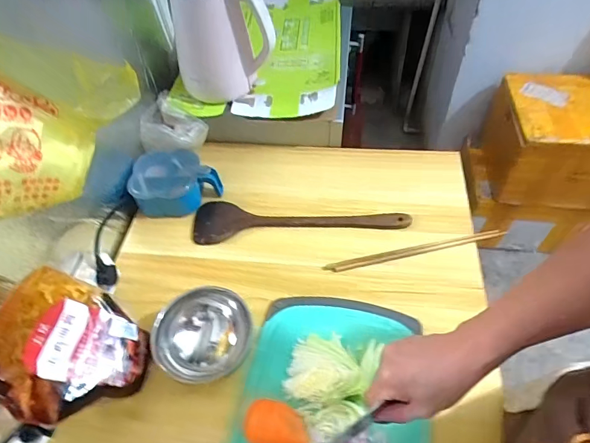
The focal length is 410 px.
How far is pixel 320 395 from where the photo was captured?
511 millimetres

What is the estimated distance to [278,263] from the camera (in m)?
0.681

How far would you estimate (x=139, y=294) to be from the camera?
0.655 metres

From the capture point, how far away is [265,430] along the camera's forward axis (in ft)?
1.597

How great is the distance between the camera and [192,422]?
53.0 cm

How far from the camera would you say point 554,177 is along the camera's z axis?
1.205m

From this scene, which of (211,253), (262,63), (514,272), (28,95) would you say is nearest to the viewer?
(28,95)

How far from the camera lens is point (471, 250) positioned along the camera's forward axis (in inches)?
26.40

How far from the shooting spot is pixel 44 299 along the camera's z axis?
462 mm

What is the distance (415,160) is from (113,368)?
0.631 metres

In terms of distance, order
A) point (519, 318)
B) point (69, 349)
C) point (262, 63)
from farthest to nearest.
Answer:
point (262, 63)
point (69, 349)
point (519, 318)

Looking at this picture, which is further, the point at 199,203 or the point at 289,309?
the point at 199,203

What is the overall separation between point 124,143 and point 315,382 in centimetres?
52.7

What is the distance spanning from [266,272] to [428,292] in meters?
0.258

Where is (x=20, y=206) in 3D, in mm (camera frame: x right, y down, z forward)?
(-301, -17, 449)

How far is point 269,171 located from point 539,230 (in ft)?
3.636

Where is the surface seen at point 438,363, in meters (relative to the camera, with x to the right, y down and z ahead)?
(0.136, 0.135, 0.388)

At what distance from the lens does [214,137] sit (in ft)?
2.812

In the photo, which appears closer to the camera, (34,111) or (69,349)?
(34,111)

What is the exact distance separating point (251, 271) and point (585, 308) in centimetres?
45.3

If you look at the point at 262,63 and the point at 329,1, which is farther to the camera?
the point at 329,1

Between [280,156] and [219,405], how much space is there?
48.7cm

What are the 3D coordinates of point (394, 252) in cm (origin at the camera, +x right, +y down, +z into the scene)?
(16.5, 5.1, 67.7)
